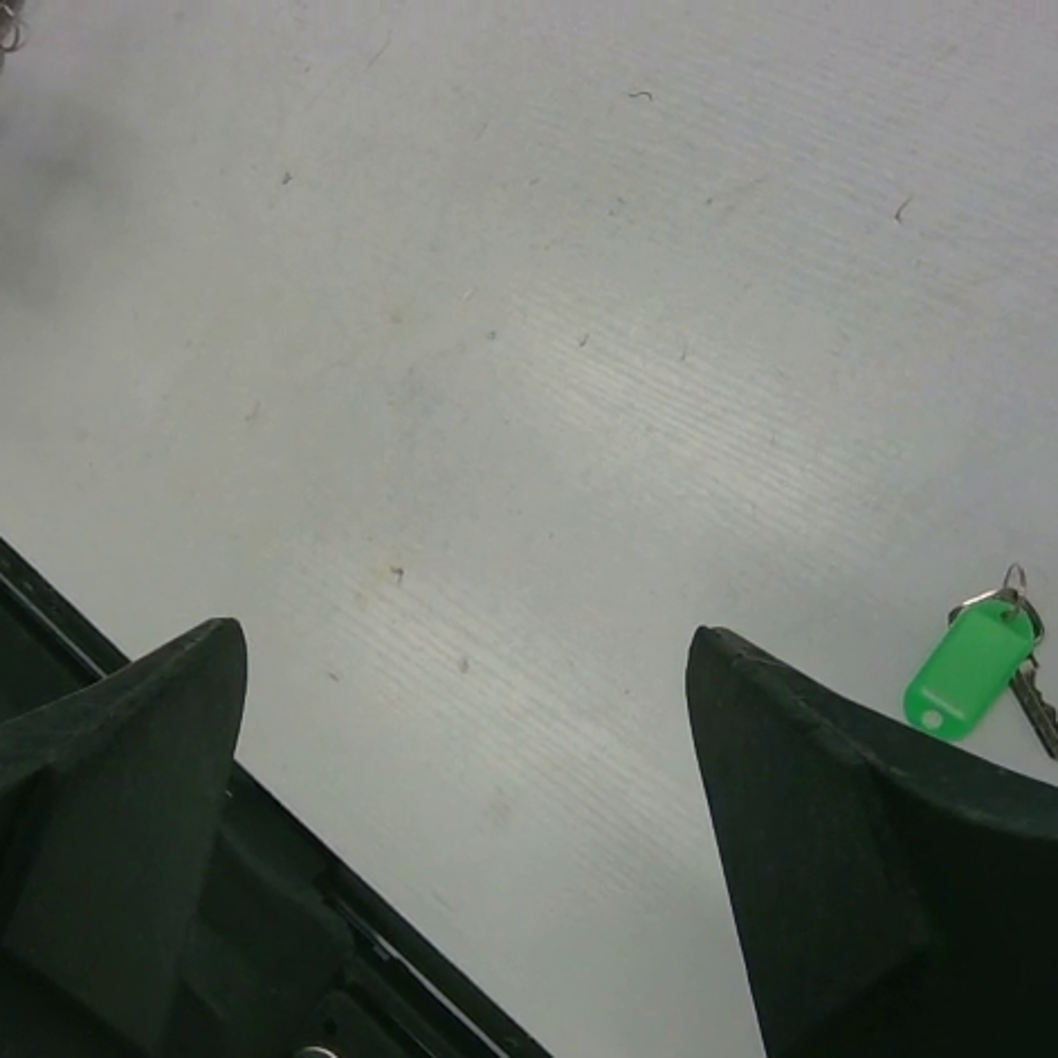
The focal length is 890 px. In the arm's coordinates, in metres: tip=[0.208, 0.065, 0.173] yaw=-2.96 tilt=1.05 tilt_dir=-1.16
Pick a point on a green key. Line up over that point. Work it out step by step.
Green key: at (989, 641)
Spot straight below the gripper: (654, 652)
Error right in the picture ≈ 0.105 m
Error up in the picture ≈ 0.003 m
Picture right, in the arm's axes = (cos(yaw), sin(yaw)) = (cos(-2.96), sin(-2.96)) = (-0.984, -0.181)
Picture up, in the arm's axes = (-sin(yaw), cos(yaw)) = (0.181, -0.984)
Move = error right × picture right + error up × picture up = 0.105 × (-0.984, -0.181) + 0.003 × (0.181, -0.984) = (-0.103, -0.022) m
New position = tip + move = (0.208, 0.065) + (-0.103, -0.022) = (0.105, 0.043) m
Length of the move = √((-0.103)² + (-0.022)²) = 0.105 m
Already lined up (within 0.02 m)? 0.105 ≥ 0.02, so no
